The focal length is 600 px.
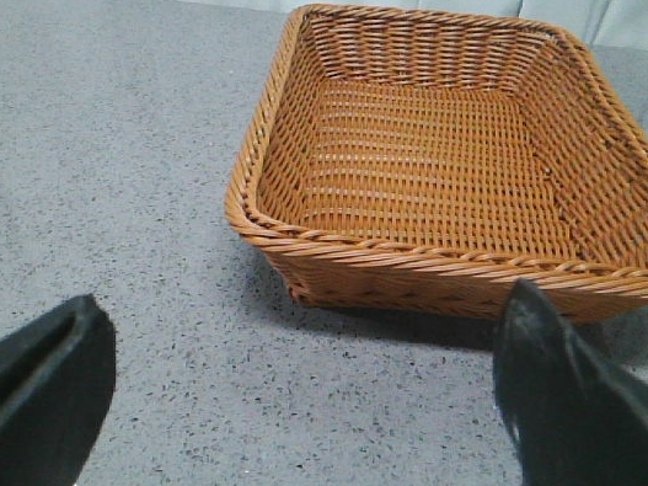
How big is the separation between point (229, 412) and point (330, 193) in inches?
6.76

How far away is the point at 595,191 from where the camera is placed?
0.38 meters

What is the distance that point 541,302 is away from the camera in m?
0.10

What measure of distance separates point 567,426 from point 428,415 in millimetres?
207

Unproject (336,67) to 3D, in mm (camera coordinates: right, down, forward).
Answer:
(11, -159, 537)

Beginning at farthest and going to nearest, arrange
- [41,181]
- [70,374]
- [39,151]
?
[39,151] → [41,181] → [70,374]

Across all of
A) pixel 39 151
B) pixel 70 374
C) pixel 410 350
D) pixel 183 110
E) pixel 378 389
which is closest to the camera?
pixel 70 374

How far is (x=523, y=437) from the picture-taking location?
96 mm

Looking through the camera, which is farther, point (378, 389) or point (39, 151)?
point (39, 151)

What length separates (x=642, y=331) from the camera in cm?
33.9

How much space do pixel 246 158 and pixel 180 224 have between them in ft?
0.28

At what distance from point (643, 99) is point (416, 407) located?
0.46 m

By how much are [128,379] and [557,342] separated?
239mm

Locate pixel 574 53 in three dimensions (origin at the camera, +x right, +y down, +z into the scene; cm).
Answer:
(20.0, -15.1, 47.9)

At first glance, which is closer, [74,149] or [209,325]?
[209,325]

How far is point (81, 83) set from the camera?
51.7 cm

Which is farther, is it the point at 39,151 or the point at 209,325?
the point at 39,151

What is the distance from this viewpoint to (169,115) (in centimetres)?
48.5

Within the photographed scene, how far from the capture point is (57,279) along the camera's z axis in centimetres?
33.1

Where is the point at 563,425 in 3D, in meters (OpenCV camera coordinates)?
(0.033, 0.025, 0.086)

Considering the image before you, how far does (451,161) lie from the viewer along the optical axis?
0.44 metres

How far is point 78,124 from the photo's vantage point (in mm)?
461

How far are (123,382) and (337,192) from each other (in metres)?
0.18
